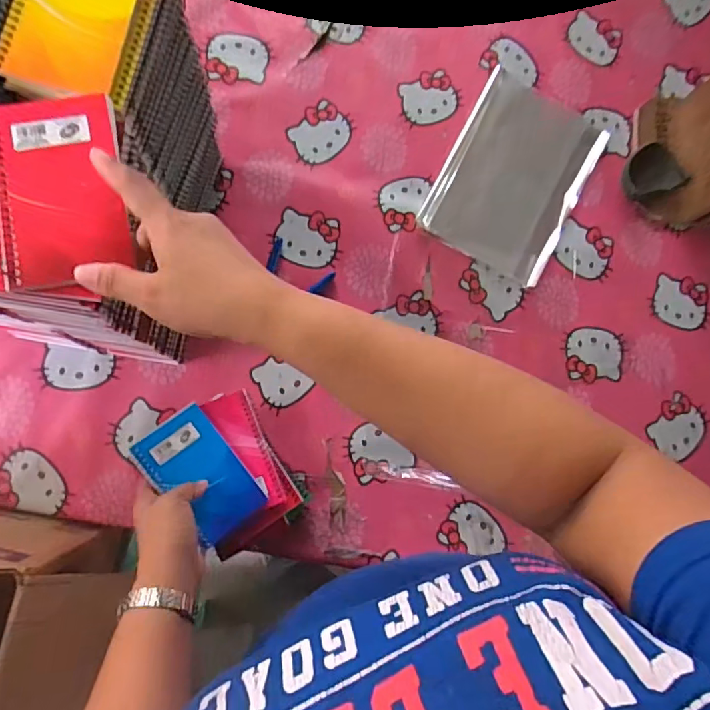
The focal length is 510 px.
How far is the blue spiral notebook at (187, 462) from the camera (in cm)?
54.2
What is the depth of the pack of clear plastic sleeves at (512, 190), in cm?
68.8
